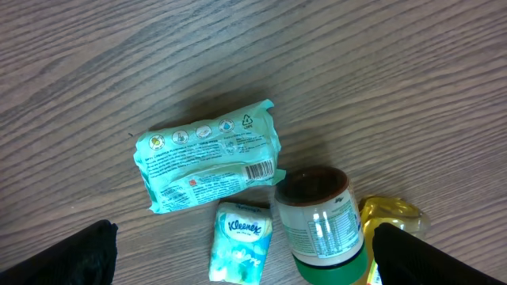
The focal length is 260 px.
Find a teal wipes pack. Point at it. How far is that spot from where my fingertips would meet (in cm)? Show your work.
Where the fingertips would meet: at (250, 235), depth ≈ 9.5 cm
Teal wipes pack: at (243, 226), depth ≈ 23.1 cm
Forward = object depth − fingertip depth = 23.1 − 9.5 = 13.6 cm
Right of the fingertips ≈ -0.7 cm
Down from the fingertips ≈ 4.2 cm
Distance = √(forward² + right² + down²) = √(13.6² + (-0.7)² + 4.2²) = 14.3 cm
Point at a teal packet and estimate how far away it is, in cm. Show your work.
Location: (207, 158)
Edges: (143, 176), (278, 140)
Apparent span = √((278 − 143)² + (176 − 140)²) = 140 px
Actual span ≈ 12.0 cm
Distance from the camera = focal length × actual span ÷ apparent span = 260 × 12.0 ÷ 140 = 22.3 cm
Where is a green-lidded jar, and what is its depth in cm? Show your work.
Location: (314, 196)
Edges: (287, 238), (359, 216)
Apparent span = √((359 − 287)² + (238 − 216)²) = 75 px
Actual span ≈ 6.0 cm
Distance from the camera = focal length × actual span ÷ apparent span = 260 × 6.0 ÷ 75 = 20.8 cm
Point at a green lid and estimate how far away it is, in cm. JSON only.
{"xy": [338, 272], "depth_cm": 20.7}
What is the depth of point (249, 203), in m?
0.257
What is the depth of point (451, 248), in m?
0.294
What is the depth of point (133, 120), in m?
0.227
